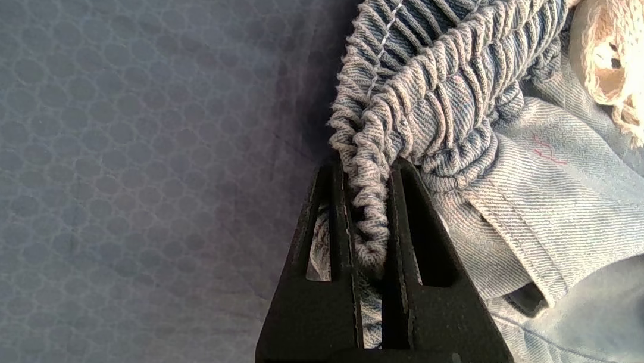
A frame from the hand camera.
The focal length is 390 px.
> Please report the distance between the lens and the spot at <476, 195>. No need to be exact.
~5 in
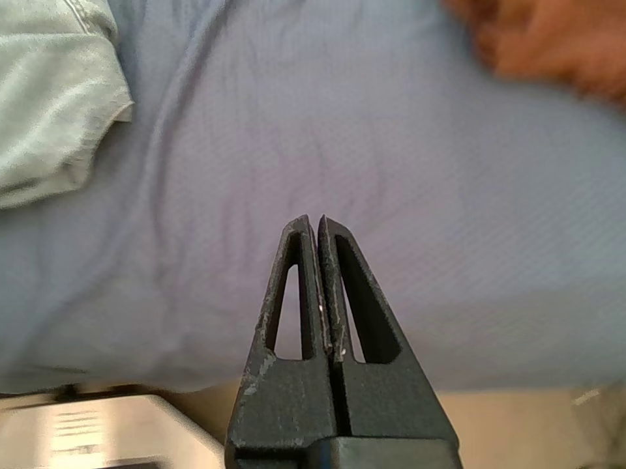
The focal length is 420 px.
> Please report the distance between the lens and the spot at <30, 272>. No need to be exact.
~14 in
